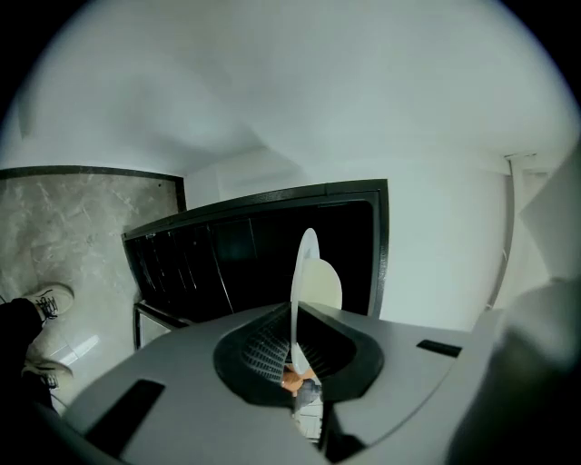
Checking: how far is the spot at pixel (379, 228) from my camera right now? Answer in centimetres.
About 22.1 cm.
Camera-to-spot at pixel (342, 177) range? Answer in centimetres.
About 59.0 cm.
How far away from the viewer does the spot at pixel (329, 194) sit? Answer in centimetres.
About 21.8 cm.
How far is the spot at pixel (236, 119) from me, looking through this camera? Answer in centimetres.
About 39.3 cm.
